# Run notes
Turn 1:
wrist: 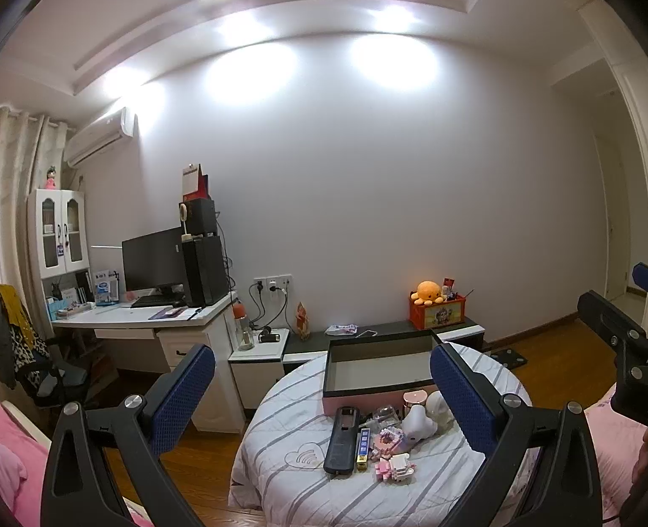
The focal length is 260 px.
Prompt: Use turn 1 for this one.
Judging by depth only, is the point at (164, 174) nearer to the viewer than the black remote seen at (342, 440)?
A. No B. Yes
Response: A

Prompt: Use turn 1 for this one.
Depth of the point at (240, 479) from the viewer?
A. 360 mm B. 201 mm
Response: A

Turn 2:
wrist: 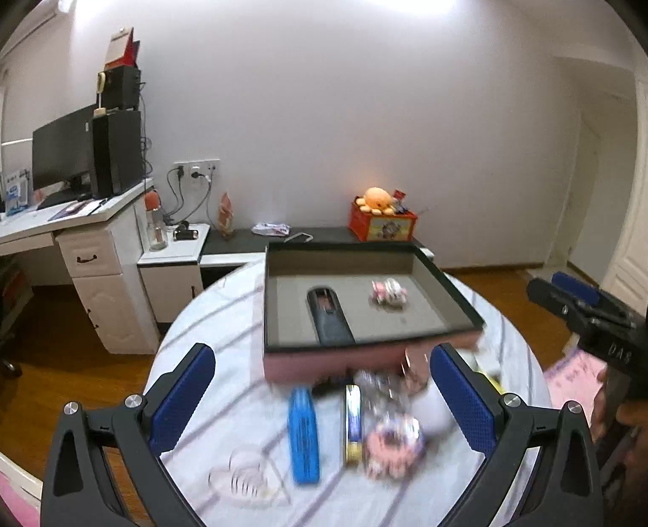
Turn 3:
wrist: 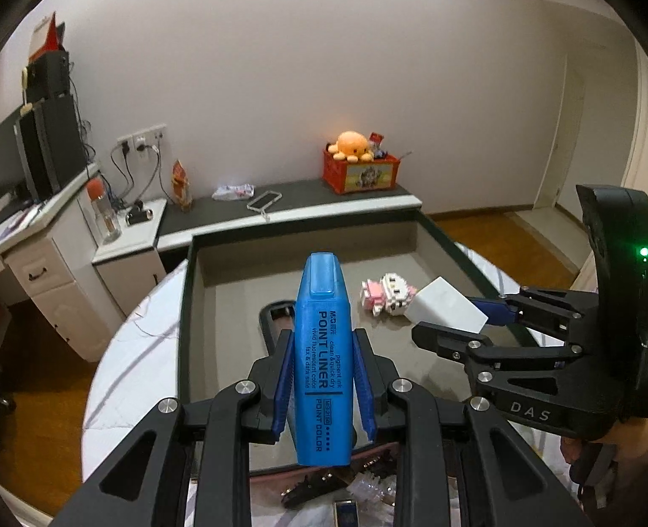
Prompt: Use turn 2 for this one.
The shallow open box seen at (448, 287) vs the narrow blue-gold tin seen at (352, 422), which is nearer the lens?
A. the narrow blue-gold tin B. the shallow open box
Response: A

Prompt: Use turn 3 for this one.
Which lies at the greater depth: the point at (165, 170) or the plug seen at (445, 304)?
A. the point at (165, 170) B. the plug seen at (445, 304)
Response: A

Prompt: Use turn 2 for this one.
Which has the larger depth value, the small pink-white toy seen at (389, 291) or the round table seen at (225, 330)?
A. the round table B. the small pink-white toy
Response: B

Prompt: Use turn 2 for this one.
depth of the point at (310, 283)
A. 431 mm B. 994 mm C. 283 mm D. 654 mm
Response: A

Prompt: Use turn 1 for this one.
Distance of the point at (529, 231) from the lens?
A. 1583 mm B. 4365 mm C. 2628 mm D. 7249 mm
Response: A

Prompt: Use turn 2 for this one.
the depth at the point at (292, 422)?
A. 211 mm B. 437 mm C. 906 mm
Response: A

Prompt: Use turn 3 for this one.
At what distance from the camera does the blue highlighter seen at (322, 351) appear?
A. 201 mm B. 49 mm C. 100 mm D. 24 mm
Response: C

